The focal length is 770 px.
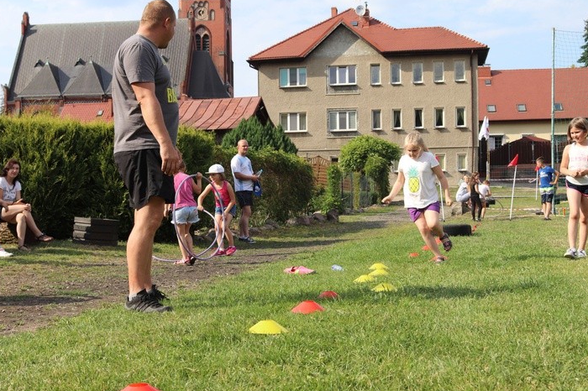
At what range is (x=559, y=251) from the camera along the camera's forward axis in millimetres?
10351

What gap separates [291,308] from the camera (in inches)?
232

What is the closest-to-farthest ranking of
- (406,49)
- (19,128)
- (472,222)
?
(19,128) → (472,222) → (406,49)

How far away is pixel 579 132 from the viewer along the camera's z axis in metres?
9.72

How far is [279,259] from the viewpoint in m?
12.1

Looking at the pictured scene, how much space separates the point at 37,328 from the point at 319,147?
172 ft

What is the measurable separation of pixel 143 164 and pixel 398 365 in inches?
117

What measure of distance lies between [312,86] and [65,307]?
169ft

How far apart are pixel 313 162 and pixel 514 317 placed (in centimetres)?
3686

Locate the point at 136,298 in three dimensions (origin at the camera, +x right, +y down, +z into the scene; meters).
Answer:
(-1.26, 0.83, 6.18)

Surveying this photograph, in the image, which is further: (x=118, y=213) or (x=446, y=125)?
(x=446, y=125)

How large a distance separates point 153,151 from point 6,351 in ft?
6.54

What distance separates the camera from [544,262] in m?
8.89

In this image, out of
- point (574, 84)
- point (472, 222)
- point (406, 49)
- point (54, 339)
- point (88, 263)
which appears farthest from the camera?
point (574, 84)

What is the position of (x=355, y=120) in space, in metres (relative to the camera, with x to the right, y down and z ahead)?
(4.61, -5.62, 57.65)

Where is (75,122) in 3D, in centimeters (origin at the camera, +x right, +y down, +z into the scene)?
(-410, -136, 1442)

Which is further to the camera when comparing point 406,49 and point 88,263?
point 406,49

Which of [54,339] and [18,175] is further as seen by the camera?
[18,175]

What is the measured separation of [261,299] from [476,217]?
57.0ft

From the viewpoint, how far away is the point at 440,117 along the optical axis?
5688cm

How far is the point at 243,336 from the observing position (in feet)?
15.5

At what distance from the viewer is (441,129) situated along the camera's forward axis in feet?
186

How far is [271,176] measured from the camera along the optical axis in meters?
20.9
